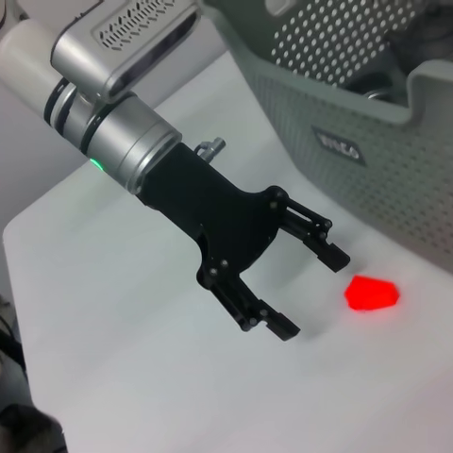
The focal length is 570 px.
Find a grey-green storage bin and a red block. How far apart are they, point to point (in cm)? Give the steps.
Grey-green storage bin: pixel (412, 142), depth ~ 31.3 cm
Red block: pixel (371, 293), depth ~ 41.1 cm
Offset across the image ~ 9.4 cm
Depth offset = 41.1 - 31.3 = 9.8 cm
Total distance = sqrt(offset across the image**2 + depth offset**2) = sqrt(9.4**2 + 9.8**2) = 13.6 cm
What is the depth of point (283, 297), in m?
0.47
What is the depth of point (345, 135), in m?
0.38
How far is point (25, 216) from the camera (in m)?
0.84
